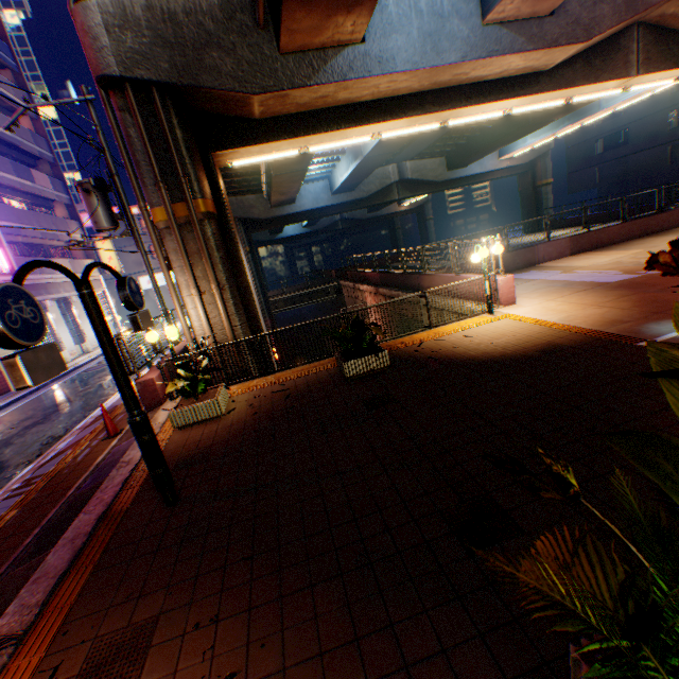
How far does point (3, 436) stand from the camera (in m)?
10.9

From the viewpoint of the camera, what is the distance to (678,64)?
38.8 ft

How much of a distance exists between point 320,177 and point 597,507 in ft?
101

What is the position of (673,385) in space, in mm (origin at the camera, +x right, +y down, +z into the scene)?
(1589, 220, 1617)

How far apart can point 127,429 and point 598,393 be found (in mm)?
9881

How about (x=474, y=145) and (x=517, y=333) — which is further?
(x=474, y=145)

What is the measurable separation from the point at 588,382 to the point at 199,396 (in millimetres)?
7505

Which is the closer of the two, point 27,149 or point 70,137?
point 27,149

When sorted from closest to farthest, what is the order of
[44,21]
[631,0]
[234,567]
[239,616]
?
[239,616] → [234,567] → [631,0] → [44,21]

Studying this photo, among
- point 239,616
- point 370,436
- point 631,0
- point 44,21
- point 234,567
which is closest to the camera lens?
point 239,616

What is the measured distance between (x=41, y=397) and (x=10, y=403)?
1170 millimetres

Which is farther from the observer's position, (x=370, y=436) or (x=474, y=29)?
(x=474, y=29)

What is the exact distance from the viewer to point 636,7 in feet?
31.7

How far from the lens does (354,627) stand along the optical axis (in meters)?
2.70

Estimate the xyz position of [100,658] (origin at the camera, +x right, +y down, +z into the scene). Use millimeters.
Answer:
(-2058, 2742, 2920)

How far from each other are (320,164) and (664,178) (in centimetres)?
3452

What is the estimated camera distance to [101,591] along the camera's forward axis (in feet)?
11.8

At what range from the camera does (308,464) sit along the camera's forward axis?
4977 mm

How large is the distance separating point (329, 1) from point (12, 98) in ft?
97.8

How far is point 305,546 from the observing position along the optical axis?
3.56 metres

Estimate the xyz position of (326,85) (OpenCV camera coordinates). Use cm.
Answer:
(-33, -634, 848)

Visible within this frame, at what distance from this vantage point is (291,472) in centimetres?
487

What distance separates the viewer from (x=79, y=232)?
1084 inches
